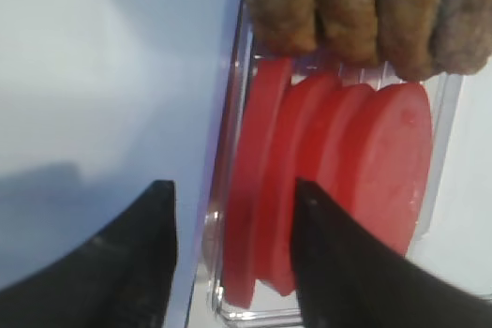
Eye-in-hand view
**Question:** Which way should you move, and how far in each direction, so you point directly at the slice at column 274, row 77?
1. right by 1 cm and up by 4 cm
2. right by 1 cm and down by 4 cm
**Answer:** 1

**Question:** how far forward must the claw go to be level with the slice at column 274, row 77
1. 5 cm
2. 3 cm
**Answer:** 2

